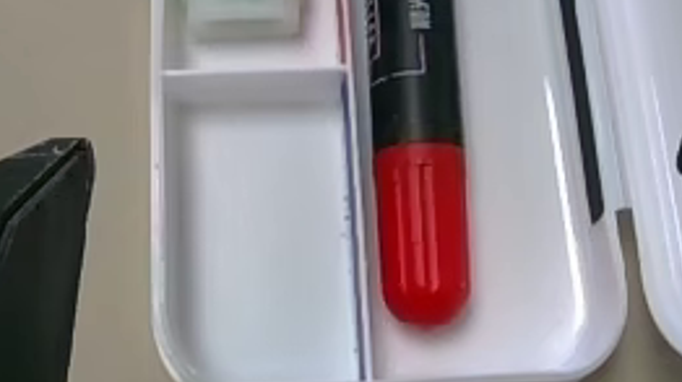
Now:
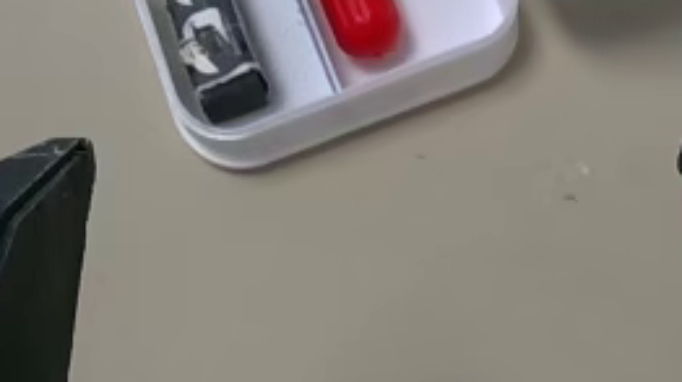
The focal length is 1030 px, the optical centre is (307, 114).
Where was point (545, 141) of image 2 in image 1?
out of view
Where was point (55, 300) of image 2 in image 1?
on the gripper
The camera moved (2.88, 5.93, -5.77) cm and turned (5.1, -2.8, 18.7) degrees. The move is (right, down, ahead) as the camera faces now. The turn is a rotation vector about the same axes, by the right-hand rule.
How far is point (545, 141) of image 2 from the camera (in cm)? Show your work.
In image 1: out of view, so can't triangulate
Depth ~ 23.5 cm
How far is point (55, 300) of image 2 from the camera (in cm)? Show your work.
In image 1: it moves with the camera, so can't triangulate
Depth ~ 10.8 cm
